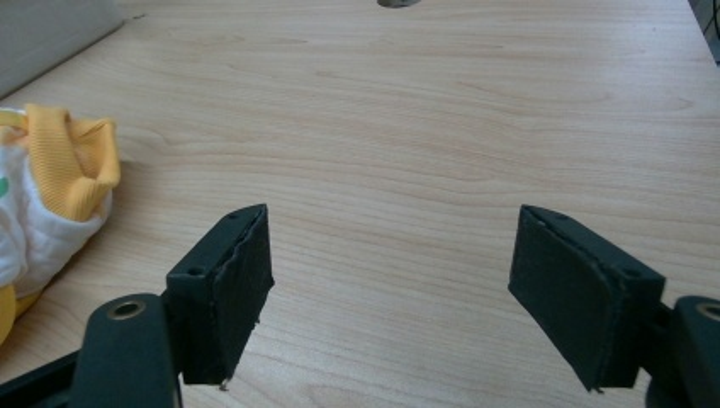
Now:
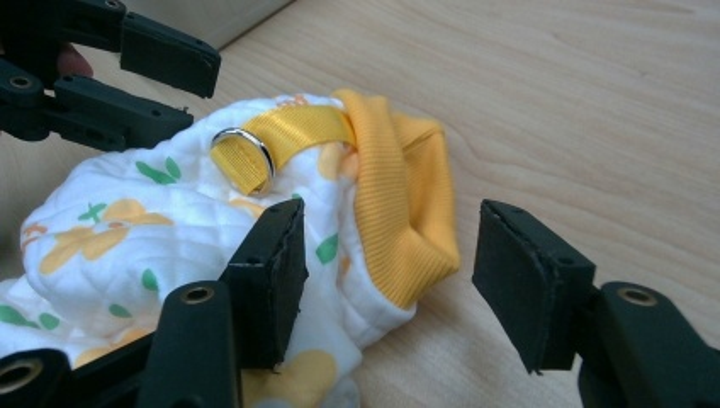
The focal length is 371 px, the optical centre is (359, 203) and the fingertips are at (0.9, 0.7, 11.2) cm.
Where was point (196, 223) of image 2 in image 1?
out of view
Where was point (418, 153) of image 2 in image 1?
[95, 138]
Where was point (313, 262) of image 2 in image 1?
out of view
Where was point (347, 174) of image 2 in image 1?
[19, 146]
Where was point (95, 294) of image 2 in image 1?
out of view
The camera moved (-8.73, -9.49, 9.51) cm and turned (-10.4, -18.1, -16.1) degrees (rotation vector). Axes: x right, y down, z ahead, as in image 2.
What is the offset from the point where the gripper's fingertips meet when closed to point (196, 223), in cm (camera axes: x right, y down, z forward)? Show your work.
In image 1: out of view, so can't triangulate
Estimated depth ≈ 9.3 cm
Right of the camera = (x - centre x) × depth / focal length = (196 - 359) × 9.3 / 371 = -4.1 cm
Down from the camera = (y - centre y) × depth / focal length = (223 - 203) × 9.3 / 371 = 0.5 cm
From the fingertips = (right, down, depth) - fingertips = (-4.1, 0.5, 9.3) - (0.9, 0.7, 11.2) = (-5.0, -0.2, -1.9) cm
Is that point where the fingertips would close? no
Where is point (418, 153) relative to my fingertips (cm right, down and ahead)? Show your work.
In image 1: (95, 138)
Lens distortion: small
With the camera's turn undone = (95, 138) rotated by (10.4, 18.1, 16.1) degrees = (265, 30)
Parallax in x = 265 - 418 = -153 px
Pixels from centre = 265 - 359 = -94 px
Depth = (focal length × move right - pixels from centre × move ahead) / parallax = (371 × (-8.73) - (-94) × 9.51) / (-153) = (-3238.83 - (-893.94)) / (-153) = -2344.89 / (-153) = 15.3 cm
Right of the camera = (x - centre x) × depth / focal length = (418 - 359) × 15.3 / 371 = 2.4 cm
Down from the camera = (y - centre y) × depth / focal length = (153 - 203) × 15.3 / 371 = -2.1 cm
From the fingertips = (right, down, depth) - fingertips = (2.4, -2.1, 15.3) - (0.9, 0.7, 11.2) = (1.5, -2.8, 4.1) cm
Is that point where the fingertips would close? no
